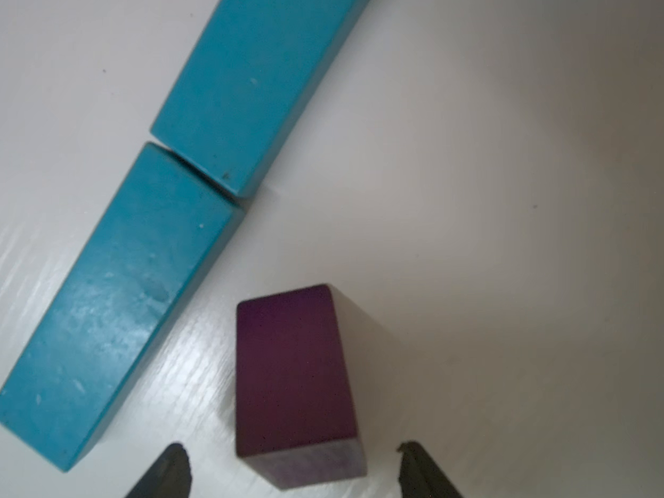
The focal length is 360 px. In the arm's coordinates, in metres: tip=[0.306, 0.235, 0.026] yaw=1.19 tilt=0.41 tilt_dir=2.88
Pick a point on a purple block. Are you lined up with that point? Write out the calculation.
Purple block: at (297, 431)
Going straight down, the gripper lands at: (290, 466)
Error right in the picture ≈ 0.002 m
Error up in the picture ≈ 0.014 m
Picture right, in the arm's axes = (cos(yaw), sin(yaw)) = (cos(1.19), sin(1.19)) = (0.372, 0.928)
Picture up, in the arm's axes = (-sin(yaw), cos(yaw)) = (-0.928, 0.372)
Move = error right × picture right + error up × picture up = 0.002 × (0.372, 0.928) + 0.014 × (-0.928, 0.372) = (-0.012, 0.007) m
Goal = tip + move = (0.306, 0.235) + (-0.012, 0.007) = (0.294, 0.242) m
Length of the move = √((-0.012)² + 0.007²) = 0.014 m
Lined up (within 0.02 m)? 0.014 < 0.02, so yes
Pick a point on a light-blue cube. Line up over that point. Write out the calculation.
Light-blue cube: at (169, 222)
Going straight down, the gripper lands at: (290, 466)
Error right in the picture ≈ -0.035 m
Error up in the picture ≈ 0.060 m
Picture right, in the arm's axes = (cos(yaw), sin(yaw)) = (cos(1.19), sin(1.19)) = (0.372, 0.928)
Picture up, in the arm's axes = (-sin(yaw), cos(yaw)) = (-0.928, 0.372)
Move = error right × picture right + error up × picture up = -0.035 × (0.372, 0.928) + 0.060 × (-0.928, 0.372) = (-0.069, -0.010) m
Goal = tip + move = (0.306, 0.235) + (-0.069, -0.010) = (0.237, 0.225) m
Length of the move = √((-0.069)² + (-0.010)²) = 0.070 m
Lined up to begin with (within 0.02 m)? 0.070 ≥ 0.02, so no
